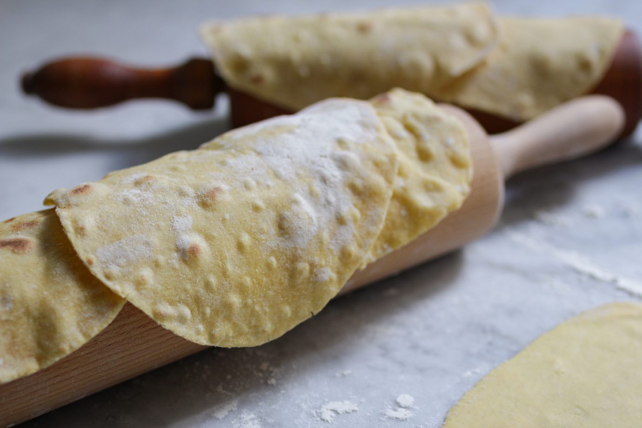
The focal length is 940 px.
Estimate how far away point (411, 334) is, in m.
0.376
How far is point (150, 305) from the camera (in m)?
0.306
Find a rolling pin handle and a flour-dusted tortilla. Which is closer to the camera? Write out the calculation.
Rolling pin handle: pixel (123, 83), depth ≈ 50.9 cm
Flour-dusted tortilla: pixel (241, 223), depth ≈ 32.7 cm
Comparison: 32.7 < 50.9
Closer: flour-dusted tortilla
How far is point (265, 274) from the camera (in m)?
0.326
